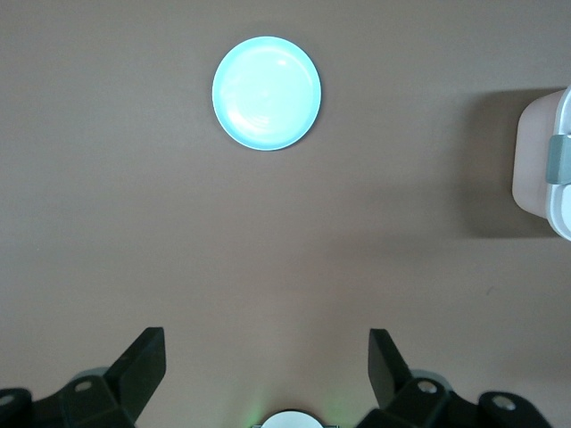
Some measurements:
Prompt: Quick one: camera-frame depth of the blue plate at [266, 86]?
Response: Approximately 59.1 cm

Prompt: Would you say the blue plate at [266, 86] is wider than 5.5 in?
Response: Yes

